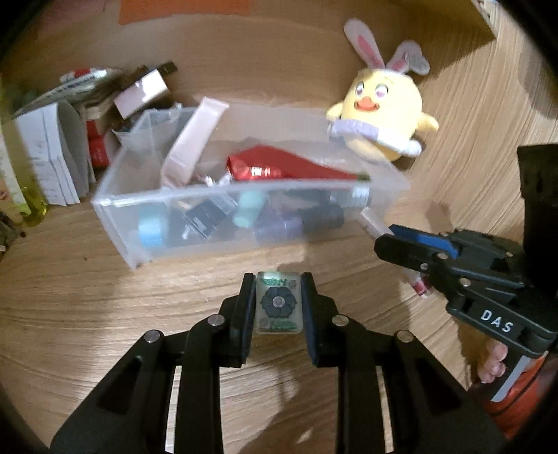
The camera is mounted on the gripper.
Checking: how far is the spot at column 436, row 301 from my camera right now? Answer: 178 mm.
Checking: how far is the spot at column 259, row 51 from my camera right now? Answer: 263 mm.
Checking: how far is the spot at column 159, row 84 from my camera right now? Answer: 199 mm.
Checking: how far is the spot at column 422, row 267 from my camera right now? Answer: 109 mm.
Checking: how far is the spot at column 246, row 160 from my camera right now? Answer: 208 mm.
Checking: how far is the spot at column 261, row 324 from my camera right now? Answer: 105 mm.
